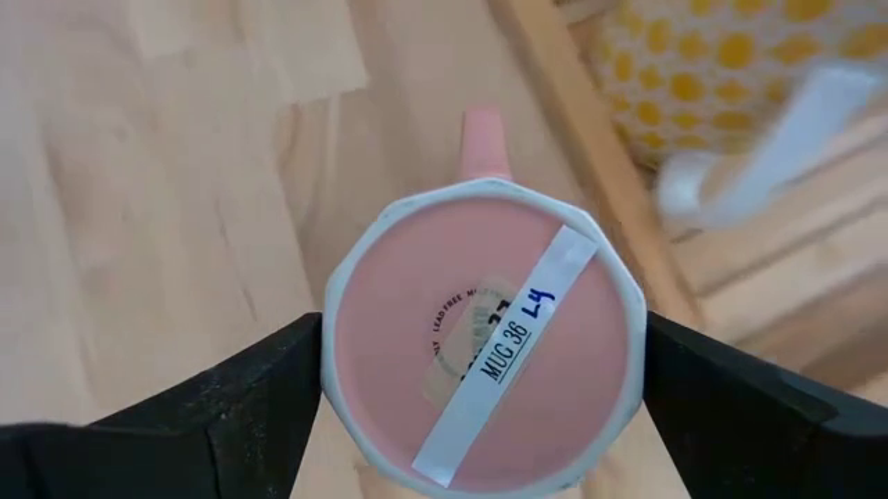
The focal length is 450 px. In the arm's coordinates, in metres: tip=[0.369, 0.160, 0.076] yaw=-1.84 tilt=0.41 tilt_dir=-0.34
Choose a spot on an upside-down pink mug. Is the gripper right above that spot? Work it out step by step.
Upside-down pink mug: at (477, 352)
Where the gripper would land: (485, 329)
Offset right in the picture ≈ -0.003 m
Offset up in the picture ≈ -0.004 m
Picture right, in the arm's axes = (cos(yaw), sin(yaw)) = (cos(-1.84), sin(-1.84)) = (-0.266, -0.964)
Picture up, in the arm's axes = (-sin(yaw), cos(yaw)) = (0.964, -0.266)
Move = offset right × picture right + offset up × picture up = -0.003 × (-0.266, -0.964) + (-0.004) × (0.964, -0.266) = (-0.003, 0.004) m
Target = tip + move = (0.369, 0.160) + (-0.003, 0.004) = (0.366, 0.164) m
Length of the move = √((-0.003)² + 0.004²) = 0.005 m
Lined up (within 0.02 m)? 0.005 < 0.02, so yes
